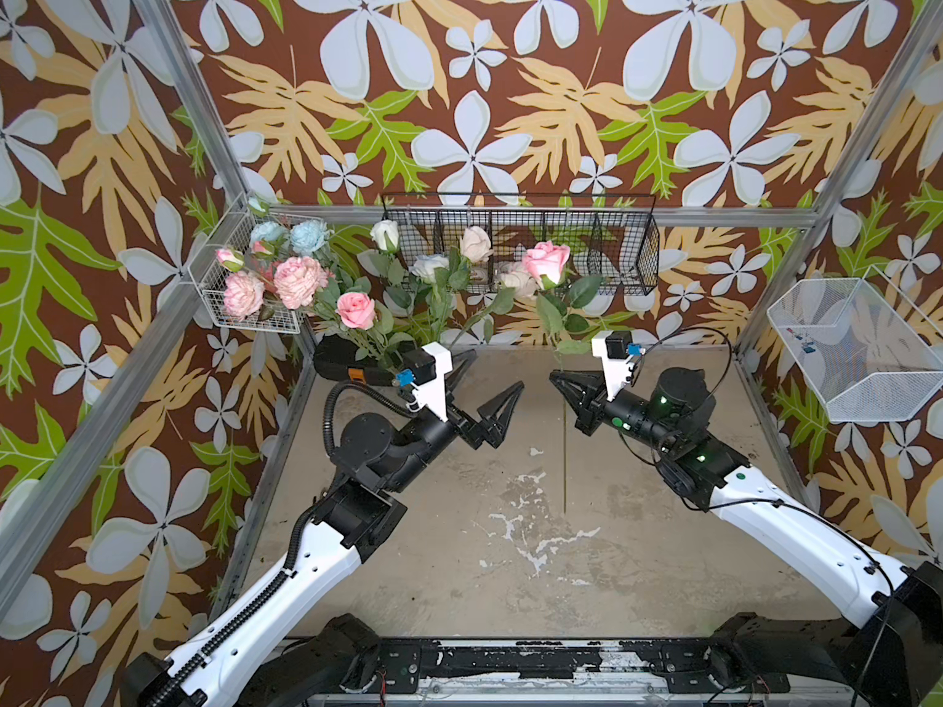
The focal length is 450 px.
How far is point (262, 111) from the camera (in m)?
0.819
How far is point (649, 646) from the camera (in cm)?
78.4
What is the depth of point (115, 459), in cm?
62.5
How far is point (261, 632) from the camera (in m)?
0.425
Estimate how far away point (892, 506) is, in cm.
77.5
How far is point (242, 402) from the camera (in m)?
0.952
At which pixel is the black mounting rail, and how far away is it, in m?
(388, 665), 0.755 m
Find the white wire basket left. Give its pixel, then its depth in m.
(257, 271), 0.634 m
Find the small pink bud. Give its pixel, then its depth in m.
(230, 259), 0.584 m
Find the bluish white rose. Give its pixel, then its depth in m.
(424, 266), 0.816 m
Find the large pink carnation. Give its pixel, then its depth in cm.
(298, 280), 62.4 cm
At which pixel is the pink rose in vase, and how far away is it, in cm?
(358, 311), 64.7 cm
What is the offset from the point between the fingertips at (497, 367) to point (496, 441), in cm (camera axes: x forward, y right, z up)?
-4.2, 0.0, -9.4
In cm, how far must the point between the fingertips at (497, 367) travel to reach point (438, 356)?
11.4
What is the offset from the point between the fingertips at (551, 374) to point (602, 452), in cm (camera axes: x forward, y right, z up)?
-3.3, 7.1, -11.6
